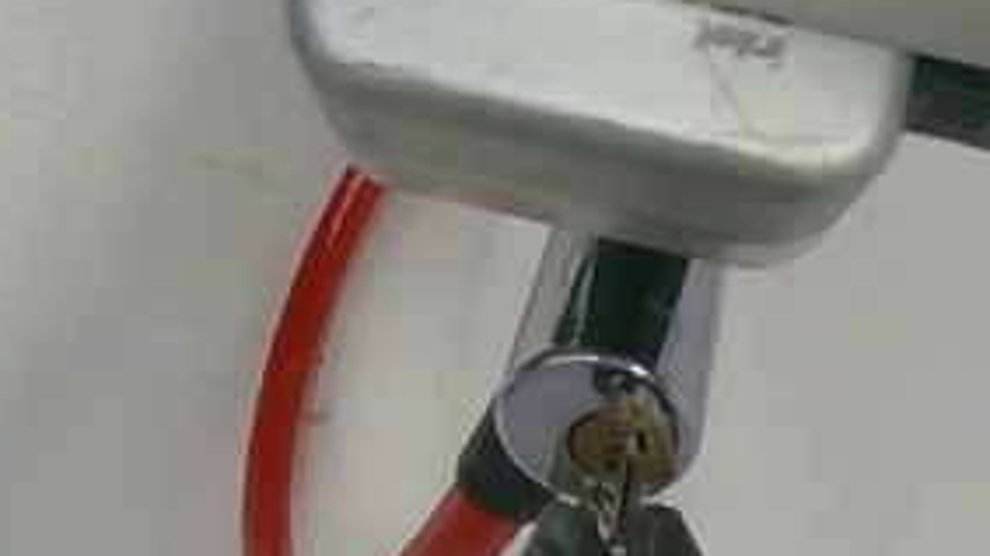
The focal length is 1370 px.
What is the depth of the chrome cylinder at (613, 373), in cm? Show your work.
True size ≈ 2.3 cm
Edges: (517, 352), (708, 395)
Size in pixels = sqrt((708 - 517)^2 + (395 - 352)^2) = 196 px
Distance from the camera = focal length * true size / size in pixels = 1370 * 2.3 / 196 = 16.1 cm
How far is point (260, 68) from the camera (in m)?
0.38
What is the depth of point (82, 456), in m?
0.34
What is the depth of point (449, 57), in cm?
8.4
